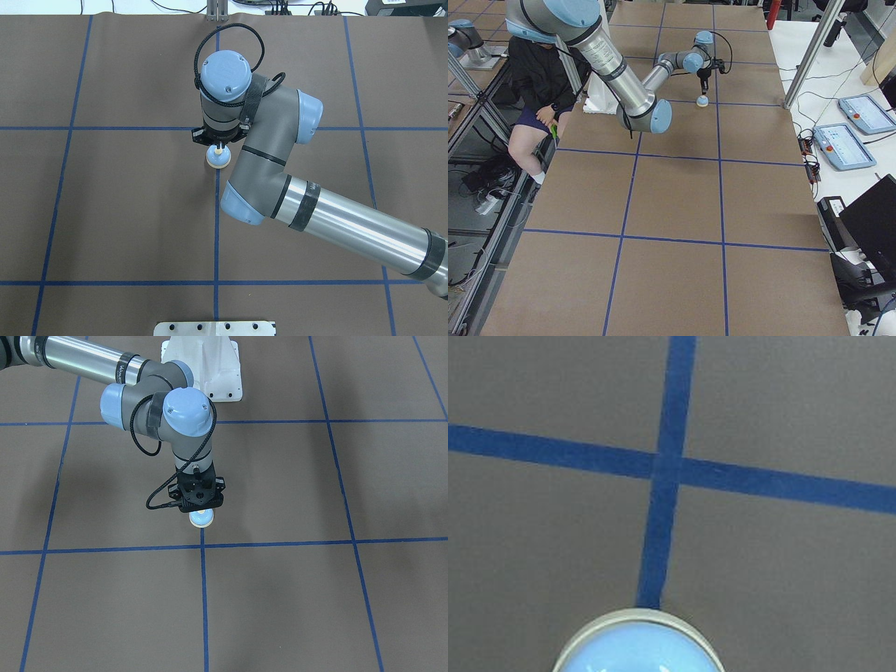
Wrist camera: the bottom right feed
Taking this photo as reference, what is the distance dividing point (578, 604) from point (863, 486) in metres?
0.11

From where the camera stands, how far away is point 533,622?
231 millimetres

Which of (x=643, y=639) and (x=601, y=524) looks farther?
(x=601, y=524)

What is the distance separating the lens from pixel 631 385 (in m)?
0.23

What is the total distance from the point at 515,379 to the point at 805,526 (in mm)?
119

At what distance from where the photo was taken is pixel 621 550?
23.3 cm

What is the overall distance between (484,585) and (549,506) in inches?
1.46

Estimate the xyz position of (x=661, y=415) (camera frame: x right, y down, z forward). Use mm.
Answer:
(-4, -33, 233)

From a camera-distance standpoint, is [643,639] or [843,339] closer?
[643,639]

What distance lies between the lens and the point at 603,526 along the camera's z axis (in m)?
0.23

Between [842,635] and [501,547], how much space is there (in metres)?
0.13

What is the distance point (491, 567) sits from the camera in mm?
230

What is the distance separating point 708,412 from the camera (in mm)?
235

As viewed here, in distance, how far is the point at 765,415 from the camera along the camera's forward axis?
23.6cm

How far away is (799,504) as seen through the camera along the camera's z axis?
237 millimetres

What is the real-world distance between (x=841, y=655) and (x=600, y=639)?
0.09 m

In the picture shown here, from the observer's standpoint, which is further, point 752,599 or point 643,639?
point 752,599

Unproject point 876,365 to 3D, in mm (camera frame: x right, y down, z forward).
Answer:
(75, -51, 239)

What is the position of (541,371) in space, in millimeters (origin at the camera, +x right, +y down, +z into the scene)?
(-48, -49, 231)

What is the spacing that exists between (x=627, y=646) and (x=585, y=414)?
3.30 inches

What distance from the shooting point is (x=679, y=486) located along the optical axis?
234mm
